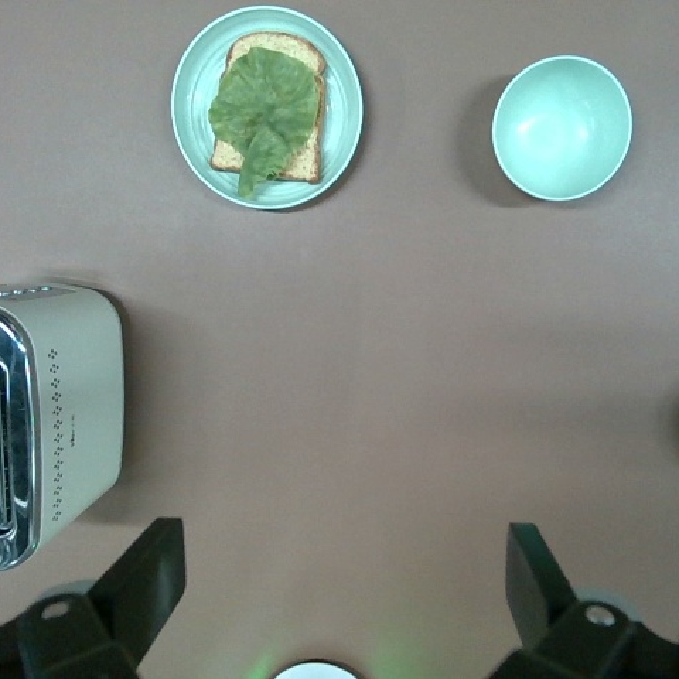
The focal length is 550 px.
the green bowl located at column 563, row 120 width estimate: 13 cm.
the green bowl located at column 563, row 120 z-depth: 57 cm.
